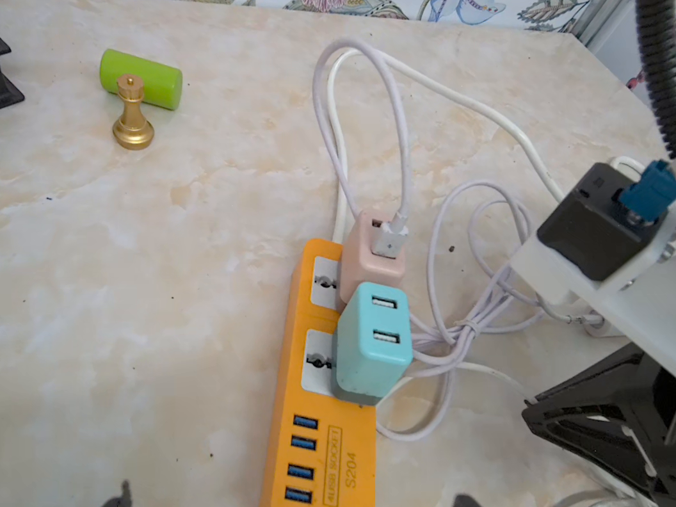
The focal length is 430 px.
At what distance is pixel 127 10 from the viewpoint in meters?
0.41

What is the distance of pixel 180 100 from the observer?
13.91 inches

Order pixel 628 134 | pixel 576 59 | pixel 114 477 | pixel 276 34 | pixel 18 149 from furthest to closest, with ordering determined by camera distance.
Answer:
pixel 576 59 > pixel 628 134 > pixel 276 34 > pixel 18 149 > pixel 114 477

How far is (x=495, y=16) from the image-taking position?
27.19 inches

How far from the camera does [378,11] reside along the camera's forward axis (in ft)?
1.97

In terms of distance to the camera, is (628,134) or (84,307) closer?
(84,307)

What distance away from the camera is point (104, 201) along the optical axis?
0.28 meters

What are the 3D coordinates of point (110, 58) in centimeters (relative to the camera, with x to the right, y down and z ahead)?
(-17.4, -13.8, 31.7)

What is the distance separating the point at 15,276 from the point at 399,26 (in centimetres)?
50.6

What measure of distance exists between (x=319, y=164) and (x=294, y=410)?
0.21 m

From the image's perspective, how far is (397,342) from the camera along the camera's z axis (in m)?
0.19

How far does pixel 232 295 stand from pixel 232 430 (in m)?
0.08

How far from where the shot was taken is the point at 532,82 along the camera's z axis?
58.6 centimetres

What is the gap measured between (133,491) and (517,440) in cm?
22.4

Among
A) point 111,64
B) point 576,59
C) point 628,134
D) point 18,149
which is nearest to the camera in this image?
point 18,149

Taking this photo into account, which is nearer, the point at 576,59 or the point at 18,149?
the point at 18,149

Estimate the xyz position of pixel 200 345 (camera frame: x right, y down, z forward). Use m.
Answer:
(-0.081, 0.050, 0.242)

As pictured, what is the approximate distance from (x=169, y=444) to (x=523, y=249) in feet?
0.61

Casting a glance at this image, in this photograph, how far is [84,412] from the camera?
201mm

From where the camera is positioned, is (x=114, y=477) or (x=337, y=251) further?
(x=337, y=251)

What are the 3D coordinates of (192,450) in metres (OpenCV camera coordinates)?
(-0.075, 0.095, 0.208)

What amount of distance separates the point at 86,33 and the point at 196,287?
268 mm

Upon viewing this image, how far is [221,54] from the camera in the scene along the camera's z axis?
41.6 centimetres
